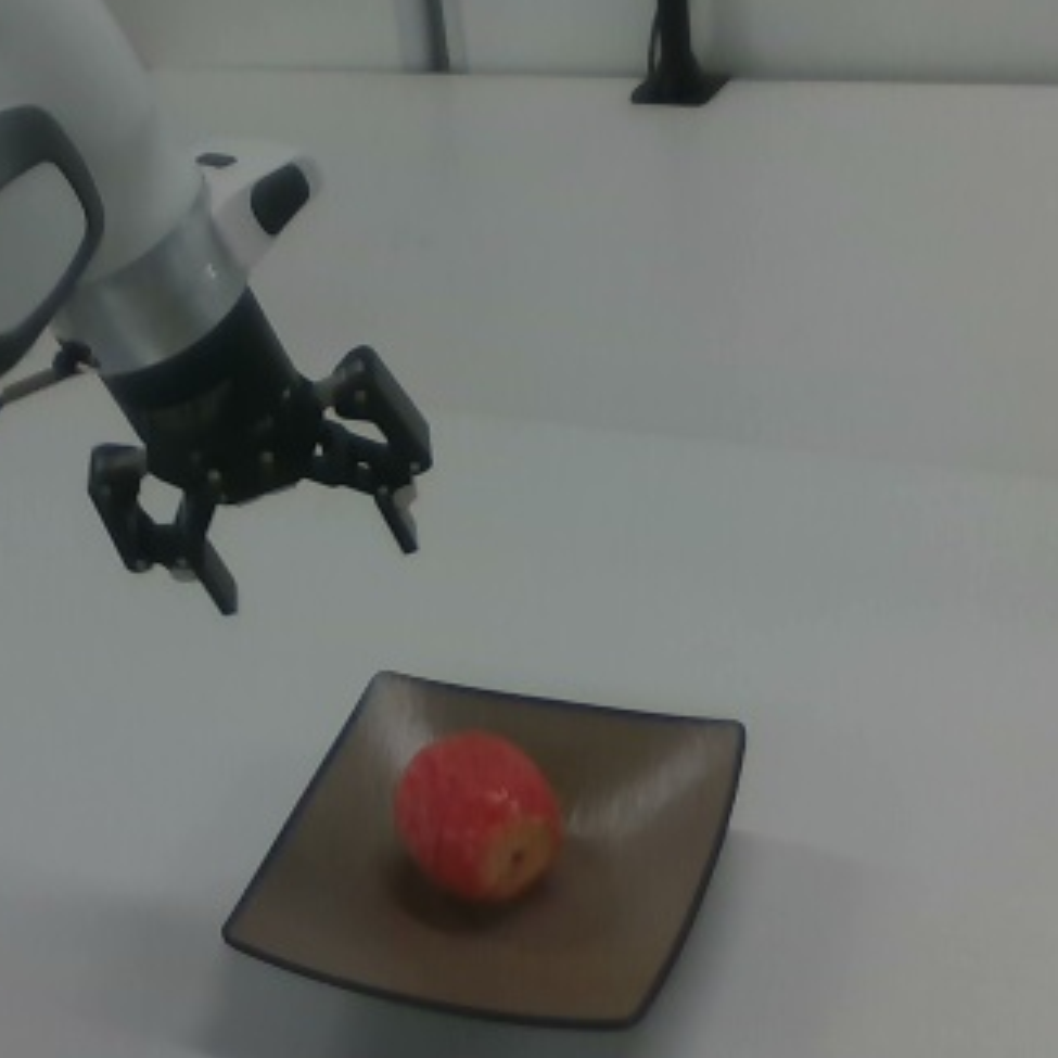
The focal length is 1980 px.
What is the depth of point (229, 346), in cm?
81.3
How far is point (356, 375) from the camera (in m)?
0.85
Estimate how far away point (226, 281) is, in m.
0.80
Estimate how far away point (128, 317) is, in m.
0.78
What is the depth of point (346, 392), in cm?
85.8
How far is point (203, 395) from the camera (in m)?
0.82
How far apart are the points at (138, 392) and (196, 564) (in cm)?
12.4
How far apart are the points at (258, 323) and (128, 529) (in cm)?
12.4
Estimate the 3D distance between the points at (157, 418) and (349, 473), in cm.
9.7
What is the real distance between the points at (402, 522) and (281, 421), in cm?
8.1
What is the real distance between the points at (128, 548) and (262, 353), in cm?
12.8
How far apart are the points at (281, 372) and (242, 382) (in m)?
0.03
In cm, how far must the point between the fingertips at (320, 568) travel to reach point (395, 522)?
5.2
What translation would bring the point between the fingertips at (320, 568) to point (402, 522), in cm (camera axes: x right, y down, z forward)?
3.6, -2.2, -3.3
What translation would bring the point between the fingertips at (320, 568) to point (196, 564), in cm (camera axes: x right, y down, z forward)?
-5.8, -0.2, -1.7
